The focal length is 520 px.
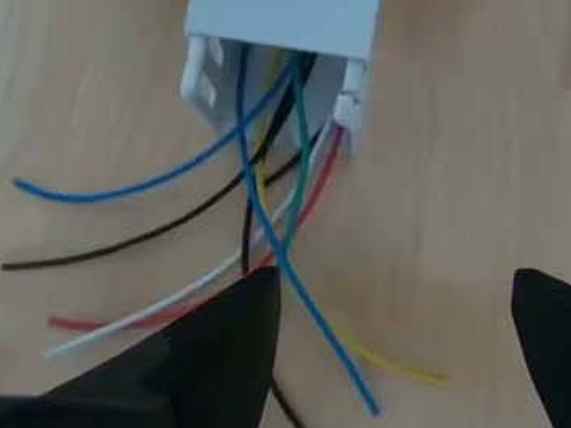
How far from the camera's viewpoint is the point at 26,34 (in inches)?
7.89

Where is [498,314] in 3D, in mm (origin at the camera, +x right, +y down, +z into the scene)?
(74, 35, 172)

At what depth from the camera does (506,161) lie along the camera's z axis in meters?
0.178

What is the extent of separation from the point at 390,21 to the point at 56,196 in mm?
136

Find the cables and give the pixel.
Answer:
(263, 193)

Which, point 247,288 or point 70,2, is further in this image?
point 70,2

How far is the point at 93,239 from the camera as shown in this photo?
7.49 inches

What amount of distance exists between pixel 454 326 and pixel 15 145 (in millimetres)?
169

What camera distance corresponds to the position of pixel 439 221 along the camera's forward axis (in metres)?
0.178

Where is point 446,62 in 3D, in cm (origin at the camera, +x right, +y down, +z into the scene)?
(6.0, -5.6, 18.4)

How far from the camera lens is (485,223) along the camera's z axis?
17.6 centimetres

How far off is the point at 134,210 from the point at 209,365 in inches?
5.05

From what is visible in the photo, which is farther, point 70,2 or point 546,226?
point 70,2

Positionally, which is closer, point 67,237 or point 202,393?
point 202,393

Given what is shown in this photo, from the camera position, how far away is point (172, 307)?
185 mm

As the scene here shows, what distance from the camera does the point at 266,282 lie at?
0.099m

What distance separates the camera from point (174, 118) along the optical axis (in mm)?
192
